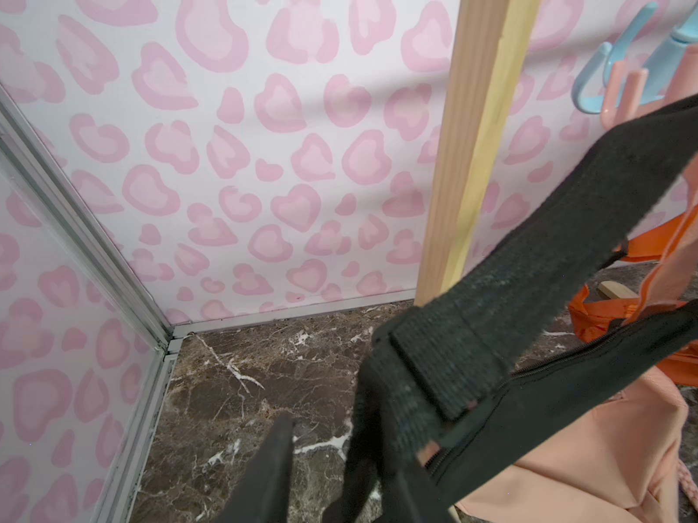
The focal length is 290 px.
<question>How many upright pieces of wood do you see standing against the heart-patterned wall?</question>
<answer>I see one upright piece of wood there.</answer>
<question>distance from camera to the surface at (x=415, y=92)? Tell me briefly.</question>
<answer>About 36.5 cm.</answer>
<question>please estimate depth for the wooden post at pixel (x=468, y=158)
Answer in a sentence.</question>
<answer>It's about 12.6 cm away.</answer>
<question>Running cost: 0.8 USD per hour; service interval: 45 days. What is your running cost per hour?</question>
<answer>My running cost is 0.8 USD per hour.</answer>
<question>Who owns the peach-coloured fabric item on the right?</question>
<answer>I can't tell from the photo.</answer>
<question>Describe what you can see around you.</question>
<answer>A dark strap or strip of fabric stretches across the view in front of an upright wooden post, with my dark gripper fingers blurred at the bottom edge. Behind it are white panels covered in pink hearts, set in metal-coloured frames above a brown marble-patterned surface. On the right are pale peach and orange items, with light blue and pink hook-like pieces above them.</answer>
